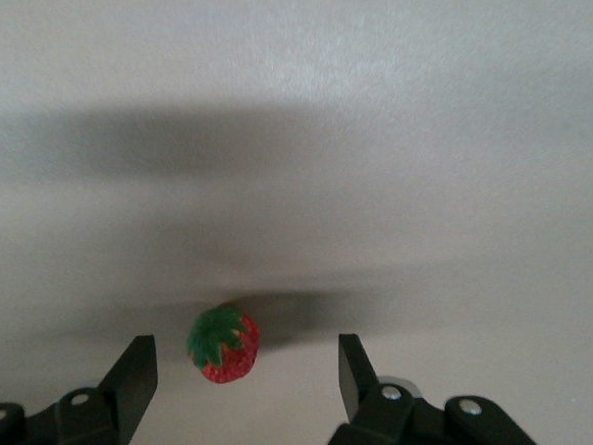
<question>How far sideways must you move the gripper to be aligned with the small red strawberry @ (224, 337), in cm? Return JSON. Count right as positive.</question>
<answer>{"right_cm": -1.0}</answer>
